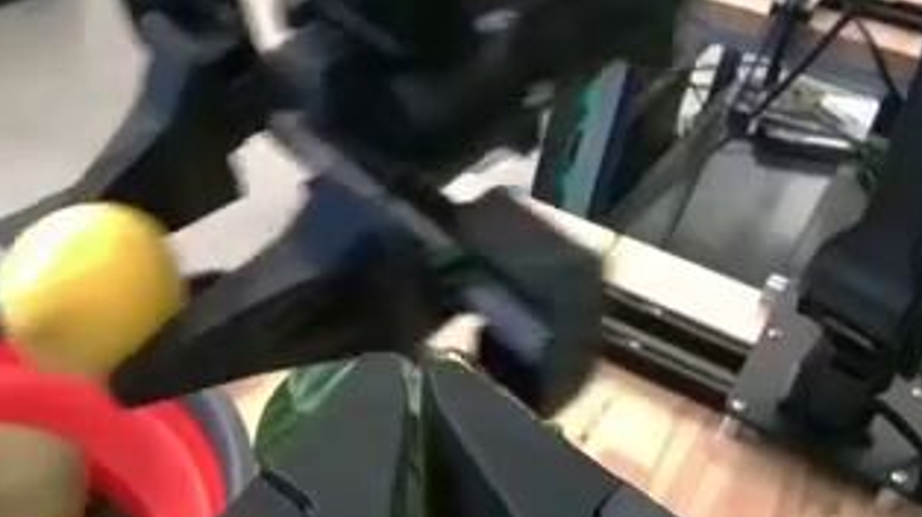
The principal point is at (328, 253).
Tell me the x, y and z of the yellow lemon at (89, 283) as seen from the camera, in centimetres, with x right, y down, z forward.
(-5.4, 0.7, 21.6)
